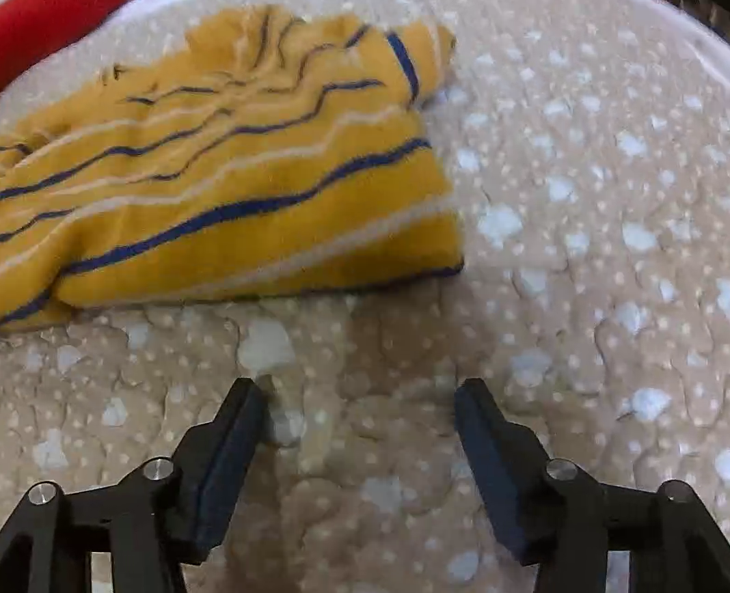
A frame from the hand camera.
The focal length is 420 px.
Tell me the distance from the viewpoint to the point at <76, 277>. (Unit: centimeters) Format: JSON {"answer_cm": 13.4}
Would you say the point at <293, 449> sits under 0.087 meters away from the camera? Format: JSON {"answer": false}
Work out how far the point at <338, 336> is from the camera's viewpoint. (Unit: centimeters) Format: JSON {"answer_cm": 14.1}
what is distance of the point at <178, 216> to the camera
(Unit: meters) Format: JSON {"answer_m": 0.131}
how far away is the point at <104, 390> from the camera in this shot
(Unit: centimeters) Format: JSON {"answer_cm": 13.9}
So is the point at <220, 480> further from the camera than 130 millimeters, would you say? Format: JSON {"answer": false}
